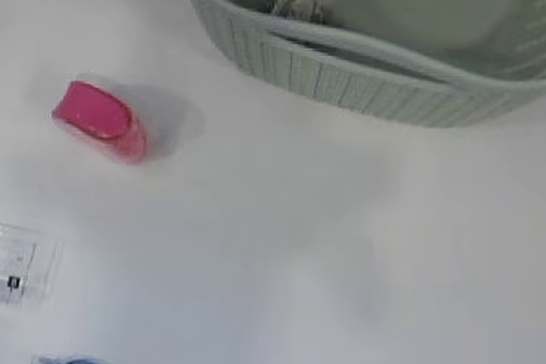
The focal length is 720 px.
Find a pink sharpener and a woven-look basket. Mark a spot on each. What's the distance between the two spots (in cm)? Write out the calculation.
Pink sharpener: pixel (87, 107), depth ≈ 28.9 cm
Woven-look basket: pixel (458, 40), depth ≈ 31.1 cm
Offset in the image plane ≈ 16.0 cm
Depth offset = 31.1 − 28.9 = 2.2 cm
Distance = √(offset in the image plane² + depth offset²) = √(16.0² + 2.2²) = 16.2 cm
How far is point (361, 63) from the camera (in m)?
0.240
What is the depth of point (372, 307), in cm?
30.5
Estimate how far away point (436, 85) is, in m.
0.233
